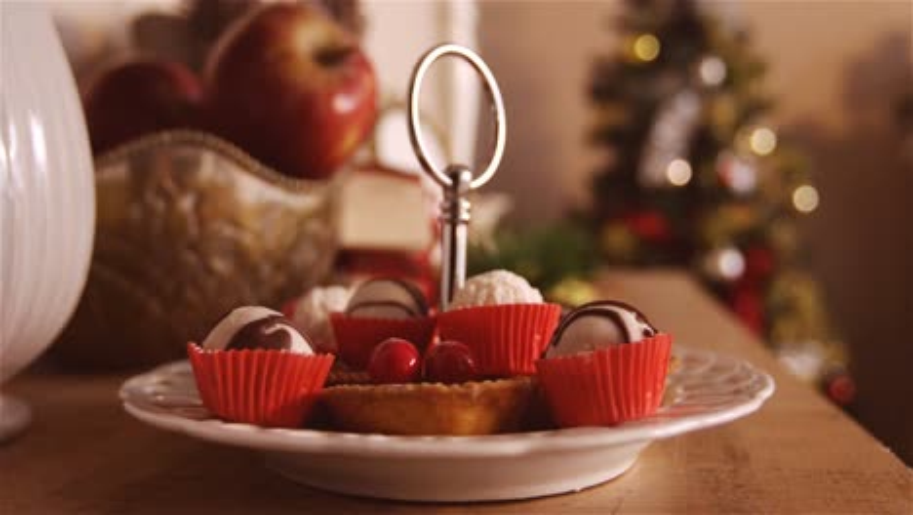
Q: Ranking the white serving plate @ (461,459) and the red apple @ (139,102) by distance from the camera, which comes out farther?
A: The red apple
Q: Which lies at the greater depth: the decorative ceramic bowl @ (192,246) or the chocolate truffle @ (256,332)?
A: The decorative ceramic bowl
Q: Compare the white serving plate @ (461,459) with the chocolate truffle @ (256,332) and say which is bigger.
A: The white serving plate
